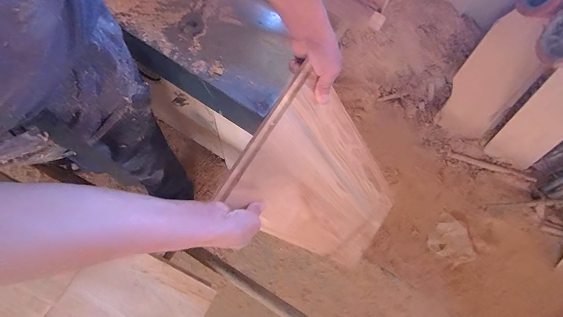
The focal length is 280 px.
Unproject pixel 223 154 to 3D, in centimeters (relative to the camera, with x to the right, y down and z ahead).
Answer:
(-23.2, -1.5, 113.2)

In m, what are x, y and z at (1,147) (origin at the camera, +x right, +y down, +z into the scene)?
(-0.340, -0.013, 0.344)

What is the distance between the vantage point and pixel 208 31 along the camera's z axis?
563 mm

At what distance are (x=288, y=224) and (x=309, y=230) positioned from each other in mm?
94

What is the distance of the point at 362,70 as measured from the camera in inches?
55.97

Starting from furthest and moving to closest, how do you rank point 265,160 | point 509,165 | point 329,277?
point 509,165
point 329,277
point 265,160

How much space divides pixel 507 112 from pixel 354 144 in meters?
1.167

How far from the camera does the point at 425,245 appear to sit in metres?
1.250

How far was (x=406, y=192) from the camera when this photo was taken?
1.326 meters

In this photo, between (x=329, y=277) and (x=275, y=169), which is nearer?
(x=275, y=169)

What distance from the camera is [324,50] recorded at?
0.429 meters

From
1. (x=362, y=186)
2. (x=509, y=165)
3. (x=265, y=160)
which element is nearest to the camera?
(x=265, y=160)

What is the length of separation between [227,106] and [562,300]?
1478mm

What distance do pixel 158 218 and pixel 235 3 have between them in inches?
18.85

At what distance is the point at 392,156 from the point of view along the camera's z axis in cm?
137.7

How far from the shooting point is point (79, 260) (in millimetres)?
285

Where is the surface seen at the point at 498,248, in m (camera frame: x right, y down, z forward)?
(0.943, 0.389, 1.230)

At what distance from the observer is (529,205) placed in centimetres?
127.2

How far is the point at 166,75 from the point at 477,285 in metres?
1.398

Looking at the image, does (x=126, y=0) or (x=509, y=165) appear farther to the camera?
(x=509, y=165)

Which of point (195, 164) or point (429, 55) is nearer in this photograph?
point (195, 164)

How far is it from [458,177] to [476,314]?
59.1cm

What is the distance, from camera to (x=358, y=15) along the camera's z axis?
2.024 feet
